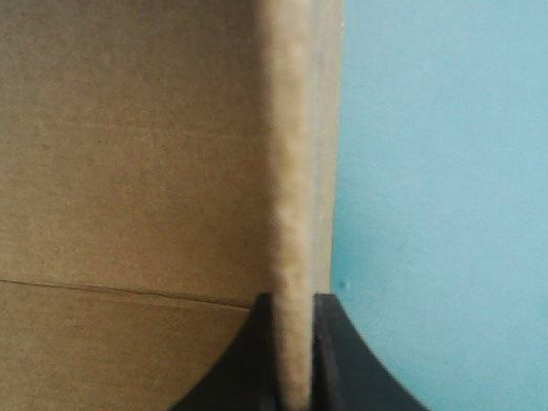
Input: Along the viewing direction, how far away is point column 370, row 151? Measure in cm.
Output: 27.5 cm.
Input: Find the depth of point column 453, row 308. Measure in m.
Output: About 0.274 m from the camera.
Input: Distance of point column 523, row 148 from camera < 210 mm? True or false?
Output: False.
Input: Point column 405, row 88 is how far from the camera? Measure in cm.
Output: I'd estimate 27.4 cm.
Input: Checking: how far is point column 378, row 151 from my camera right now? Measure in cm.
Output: 27.5 cm from the camera.
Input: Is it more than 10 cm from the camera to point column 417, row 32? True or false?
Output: True.
